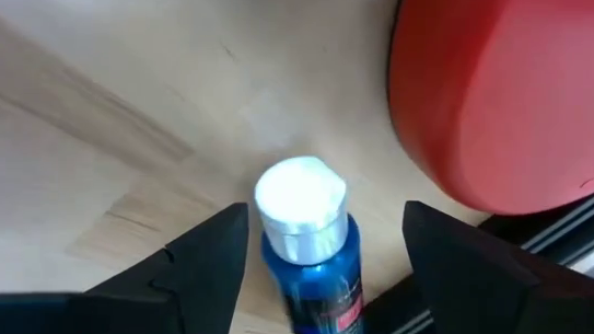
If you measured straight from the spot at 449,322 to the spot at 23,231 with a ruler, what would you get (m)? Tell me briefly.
roughly 0.121m

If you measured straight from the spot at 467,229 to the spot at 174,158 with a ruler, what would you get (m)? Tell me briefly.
roughly 0.082m

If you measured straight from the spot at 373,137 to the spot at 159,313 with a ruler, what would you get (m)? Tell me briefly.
roughly 0.092m

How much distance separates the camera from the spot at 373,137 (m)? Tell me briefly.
Depth: 0.125m.

